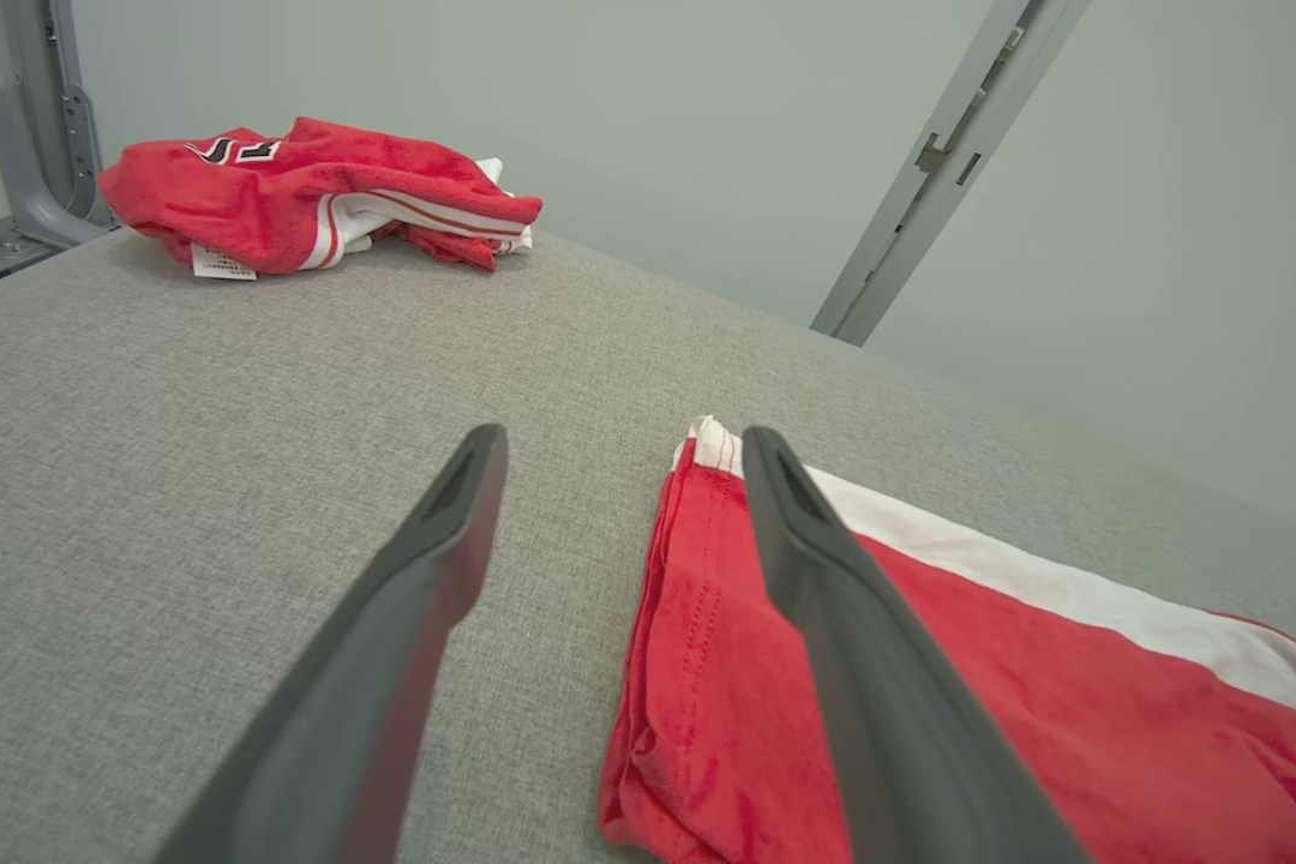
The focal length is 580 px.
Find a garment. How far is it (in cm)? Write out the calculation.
Pixel: (283, 202)
Edges: (106, 198), (504, 191)
Size in the image = √((504 − 106)² + (198 − 191)²) = 398 px
Actual size ≈ 19.2 cm
Depth = focal length × actual size / size in the image = 580 × 19.2 / 398 = 28.0 cm
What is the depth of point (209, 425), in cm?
20.9
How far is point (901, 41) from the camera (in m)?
0.570
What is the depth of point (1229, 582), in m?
0.327
